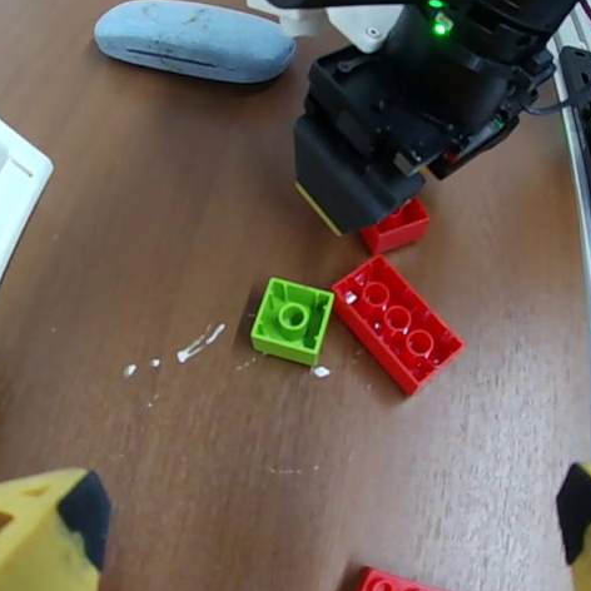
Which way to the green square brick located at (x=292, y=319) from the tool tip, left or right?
Left
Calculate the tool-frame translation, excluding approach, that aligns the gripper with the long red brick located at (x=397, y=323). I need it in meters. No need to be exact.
Right by 0.04m / down by 0.06m
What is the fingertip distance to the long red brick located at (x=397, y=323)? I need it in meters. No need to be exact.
0.17m
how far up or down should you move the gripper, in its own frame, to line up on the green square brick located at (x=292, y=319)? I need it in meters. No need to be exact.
Down by 0.06m
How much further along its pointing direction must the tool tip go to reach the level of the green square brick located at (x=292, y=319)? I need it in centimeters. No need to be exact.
16cm
